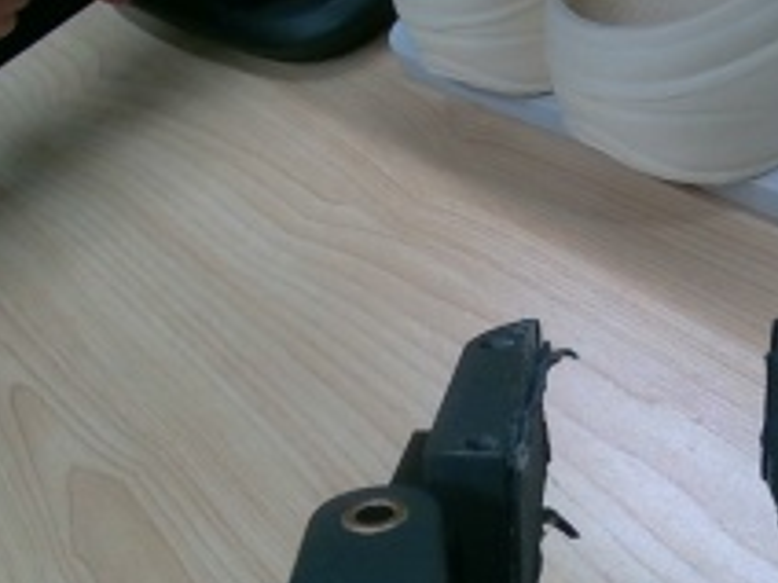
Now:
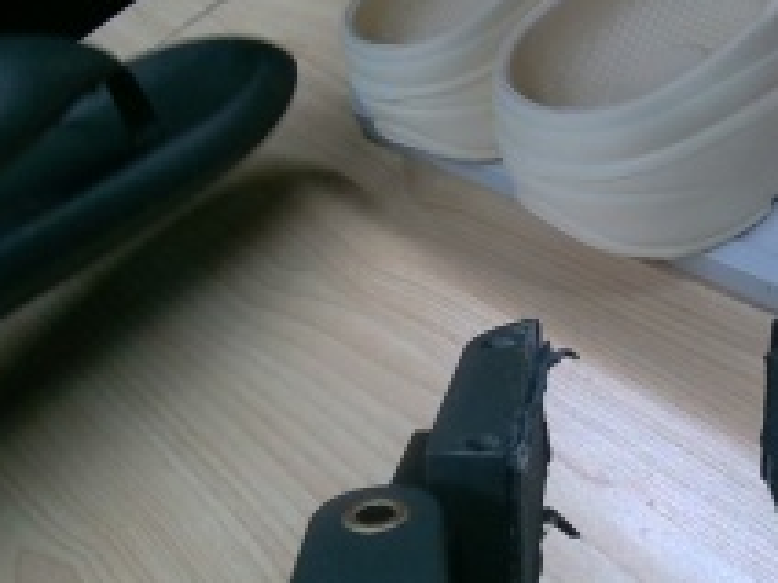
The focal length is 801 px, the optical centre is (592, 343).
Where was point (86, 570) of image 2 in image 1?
[136, 485]
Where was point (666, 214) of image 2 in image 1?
[718, 137]
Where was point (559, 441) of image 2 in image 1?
[605, 361]
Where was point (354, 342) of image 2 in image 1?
[398, 270]
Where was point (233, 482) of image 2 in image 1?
[280, 402]
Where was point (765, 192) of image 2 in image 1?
out of view
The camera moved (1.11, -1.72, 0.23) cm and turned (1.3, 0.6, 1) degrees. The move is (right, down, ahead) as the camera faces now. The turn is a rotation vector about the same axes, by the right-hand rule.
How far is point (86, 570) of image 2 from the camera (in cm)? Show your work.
Match in image 1: (136, 485)
Lens distortion: small
Without the rotation = (136, 485) rotated by (-1.3, -0.6, -1) degrees = (126, 513)
Disparity in y = 513 - 570 = -57 px
Pixels from centre = 513 - 343 = 170 px
Depth = (focal length * move down - pixels from centre * move ahead) / disparity = (801 * (-1.72) - 170 * 0.23) / (-57) = (-1377.72 - 39.1) / (-57) = -1416.82 / (-57) = 24.9 cm
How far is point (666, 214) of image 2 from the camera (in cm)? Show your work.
Match in image 1: (718, 137)
Lens distortion: small
Without the rotation = (718, 137) rotated by (-1.3, -0.6, -1) degrees = (705, 154)
Disparity in y = 154 - 214 = -60 px
Pixels from centre = 154 - 343 = -189 px
Depth = (focal length * move down - pixels from centre * move ahead) / disparity = (801 * (-1.72) - (-189) * 0.23) / (-60) = (-1377.72 - (-43.47)) / (-60) = -1334.25 / (-60) = 22.2 cm
